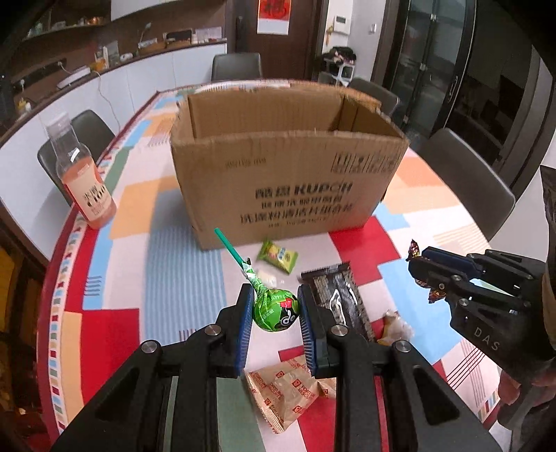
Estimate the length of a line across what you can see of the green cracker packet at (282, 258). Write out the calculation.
Real size: about 4.4 cm
Edges: (260, 249), (295, 264)
Size in the image = sqrt((295 - 260)^2 + (264 - 249)^2) = 38 px
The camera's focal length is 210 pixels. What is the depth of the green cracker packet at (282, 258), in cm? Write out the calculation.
Distance from the camera = focal length * real size / size in the image = 210 * 4.4 / 38 = 24.3 cm
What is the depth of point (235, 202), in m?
0.195
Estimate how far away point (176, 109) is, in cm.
57.8
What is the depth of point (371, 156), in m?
0.182
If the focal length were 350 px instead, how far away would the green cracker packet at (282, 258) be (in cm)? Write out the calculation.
Distance from the camera = focal length * real size / size in the image = 350 * 4.4 / 38 = 40.5 cm
